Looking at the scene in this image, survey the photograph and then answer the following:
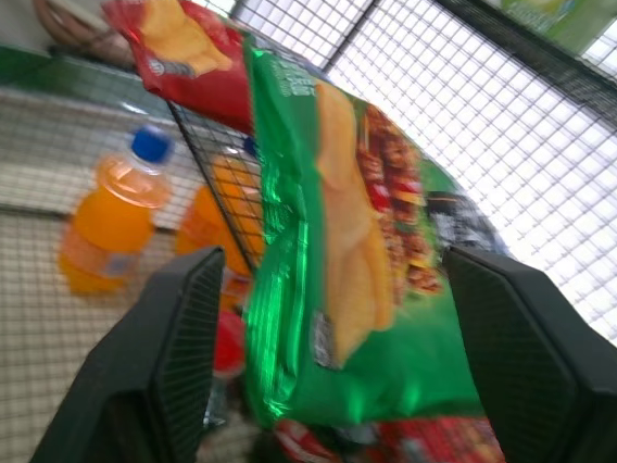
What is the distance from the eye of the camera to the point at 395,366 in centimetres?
12.0

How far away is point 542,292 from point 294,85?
0.332ft

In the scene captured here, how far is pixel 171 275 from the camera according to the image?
0.258 feet

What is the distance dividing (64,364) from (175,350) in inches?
12.16

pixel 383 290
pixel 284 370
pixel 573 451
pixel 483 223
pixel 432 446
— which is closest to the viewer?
pixel 573 451

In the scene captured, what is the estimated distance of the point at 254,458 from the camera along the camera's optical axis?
1.127 ft

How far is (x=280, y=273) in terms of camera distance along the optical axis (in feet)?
0.372

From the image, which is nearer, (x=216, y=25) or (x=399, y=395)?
(x=399, y=395)

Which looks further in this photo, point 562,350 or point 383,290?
point 383,290

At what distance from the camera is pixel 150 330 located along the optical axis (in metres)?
0.065

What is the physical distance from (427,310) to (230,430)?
0.266 metres

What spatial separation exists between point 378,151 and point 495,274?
99 millimetres

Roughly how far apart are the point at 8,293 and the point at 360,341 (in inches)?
12.92

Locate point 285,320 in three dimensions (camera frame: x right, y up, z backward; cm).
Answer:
(-0.6, -2.1, -10.4)

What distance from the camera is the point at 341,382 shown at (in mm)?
105

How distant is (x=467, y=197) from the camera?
21.5 centimetres

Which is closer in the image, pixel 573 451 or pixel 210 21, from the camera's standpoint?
pixel 573 451

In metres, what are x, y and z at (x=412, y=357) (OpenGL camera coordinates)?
(0.031, -0.037, -0.127)

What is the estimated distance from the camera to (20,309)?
0.323 metres

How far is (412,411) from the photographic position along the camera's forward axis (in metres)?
0.121

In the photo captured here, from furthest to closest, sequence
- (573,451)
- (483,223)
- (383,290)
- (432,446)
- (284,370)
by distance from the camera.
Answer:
1. (432,446)
2. (483,223)
3. (383,290)
4. (284,370)
5. (573,451)

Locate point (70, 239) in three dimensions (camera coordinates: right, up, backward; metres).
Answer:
(-0.191, -0.006, -0.334)
